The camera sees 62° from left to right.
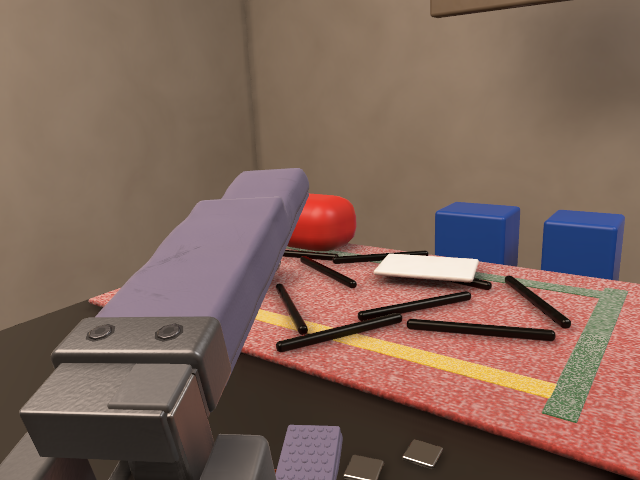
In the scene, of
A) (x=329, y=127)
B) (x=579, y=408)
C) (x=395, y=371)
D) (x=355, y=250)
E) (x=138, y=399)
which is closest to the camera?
(x=138, y=399)

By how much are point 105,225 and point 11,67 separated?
0.673 m

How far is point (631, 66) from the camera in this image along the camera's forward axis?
1.799 m

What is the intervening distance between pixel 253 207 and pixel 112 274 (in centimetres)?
227.9

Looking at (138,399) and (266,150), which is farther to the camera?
(266,150)

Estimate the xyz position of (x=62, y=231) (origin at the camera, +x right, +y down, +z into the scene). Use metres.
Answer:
(-0.998, -0.033, 2.045)

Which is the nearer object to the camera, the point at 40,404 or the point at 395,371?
the point at 40,404

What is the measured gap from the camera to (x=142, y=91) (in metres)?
2.262

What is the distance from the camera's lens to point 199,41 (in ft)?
8.138

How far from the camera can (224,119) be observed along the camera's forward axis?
266.6 centimetres

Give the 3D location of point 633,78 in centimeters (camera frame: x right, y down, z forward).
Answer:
(107.2, -55.2, 180.4)

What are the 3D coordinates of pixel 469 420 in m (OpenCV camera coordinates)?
(0.125, 0.151, 0.442)

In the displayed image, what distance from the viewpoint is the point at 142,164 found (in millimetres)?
2304

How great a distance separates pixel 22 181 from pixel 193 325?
2.105m

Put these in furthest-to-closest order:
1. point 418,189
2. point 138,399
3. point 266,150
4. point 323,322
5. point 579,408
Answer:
point 266,150 → point 418,189 → point 323,322 → point 579,408 → point 138,399

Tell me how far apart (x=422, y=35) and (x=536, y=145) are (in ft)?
2.146

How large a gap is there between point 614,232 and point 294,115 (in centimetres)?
183.2

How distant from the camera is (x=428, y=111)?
2.257 metres

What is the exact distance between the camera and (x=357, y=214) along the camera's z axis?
2.597m

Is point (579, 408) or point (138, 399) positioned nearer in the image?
point (138, 399)

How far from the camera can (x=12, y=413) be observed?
502 millimetres

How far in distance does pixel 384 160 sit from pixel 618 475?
2124mm

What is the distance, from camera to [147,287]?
0.109m
